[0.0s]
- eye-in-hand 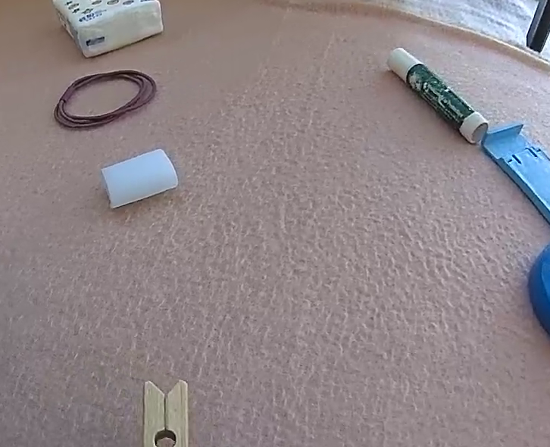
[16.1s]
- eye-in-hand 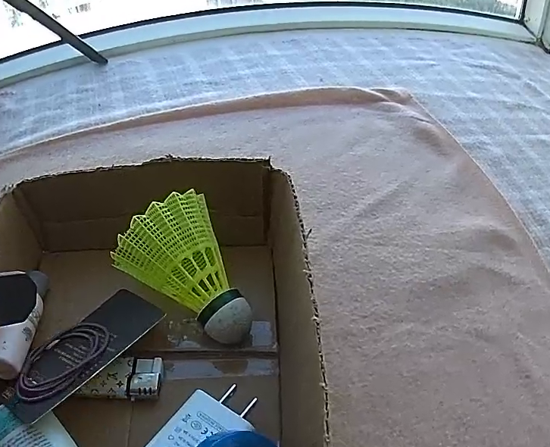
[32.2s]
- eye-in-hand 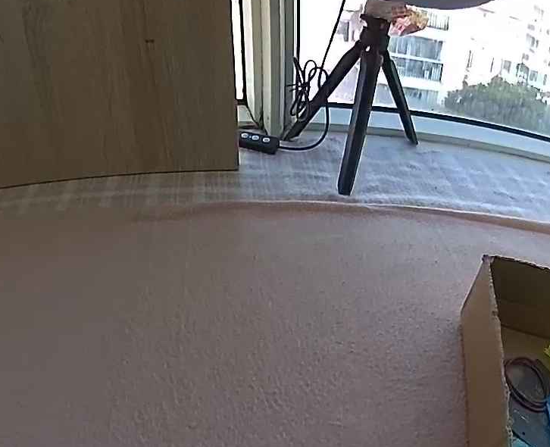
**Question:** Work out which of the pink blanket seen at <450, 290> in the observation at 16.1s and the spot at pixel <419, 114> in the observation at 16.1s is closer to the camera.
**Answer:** The pink blanket seen at <450, 290> in the observation at 16.1s.

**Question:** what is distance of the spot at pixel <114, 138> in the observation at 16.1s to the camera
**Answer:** About 38.0 cm.

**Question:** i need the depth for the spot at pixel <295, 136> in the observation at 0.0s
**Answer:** About 21.3 cm.

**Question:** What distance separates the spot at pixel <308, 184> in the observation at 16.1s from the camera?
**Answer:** About 34.0 cm.

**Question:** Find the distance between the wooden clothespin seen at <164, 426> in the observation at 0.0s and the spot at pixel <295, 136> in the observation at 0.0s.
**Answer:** About 14.4 cm.

